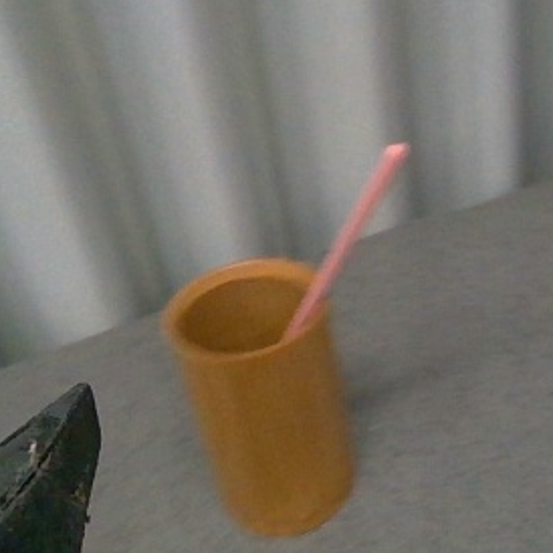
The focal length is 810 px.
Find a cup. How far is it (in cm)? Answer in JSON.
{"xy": [267, 392], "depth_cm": 37.9}
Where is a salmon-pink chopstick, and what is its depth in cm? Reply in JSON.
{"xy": [396, 154], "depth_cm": 34.9}
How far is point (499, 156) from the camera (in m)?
0.710
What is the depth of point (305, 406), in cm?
39.4
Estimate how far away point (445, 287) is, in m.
0.613
